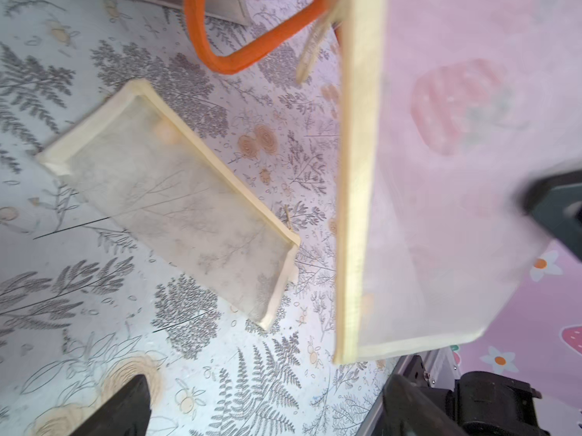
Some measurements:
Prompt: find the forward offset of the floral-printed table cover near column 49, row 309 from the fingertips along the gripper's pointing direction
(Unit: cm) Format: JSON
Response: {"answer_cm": 6.0}

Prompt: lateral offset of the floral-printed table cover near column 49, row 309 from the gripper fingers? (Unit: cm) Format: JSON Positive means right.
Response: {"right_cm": -13.5}

